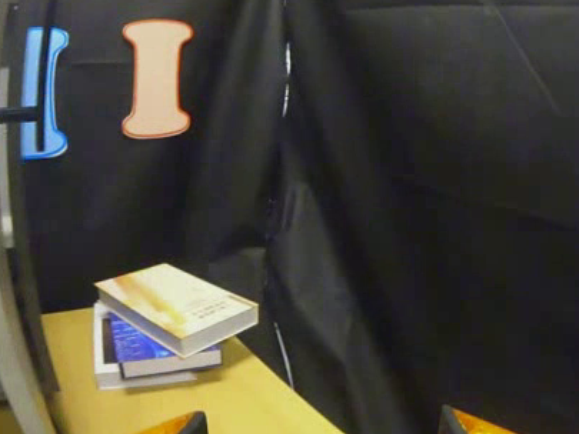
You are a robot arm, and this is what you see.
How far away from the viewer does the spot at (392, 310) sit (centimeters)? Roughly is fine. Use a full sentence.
The spot at (392, 310) sits 90 cm from the camera.
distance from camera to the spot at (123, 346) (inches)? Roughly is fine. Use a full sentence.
The camera is separated from the spot at (123, 346) by 26 in.
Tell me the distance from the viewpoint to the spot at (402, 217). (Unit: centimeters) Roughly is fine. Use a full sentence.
The spot at (402, 217) sits 85 cm from the camera.
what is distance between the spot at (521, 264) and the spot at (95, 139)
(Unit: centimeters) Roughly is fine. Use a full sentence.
Measured point to point, the spot at (521, 264) and the spot at (95, 139) are 85 cm apart.
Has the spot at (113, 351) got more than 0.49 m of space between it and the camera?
yes
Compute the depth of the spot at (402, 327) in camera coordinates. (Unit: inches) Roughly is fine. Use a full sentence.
The distance between the lens and the spot at (402, 327) is 35 in.
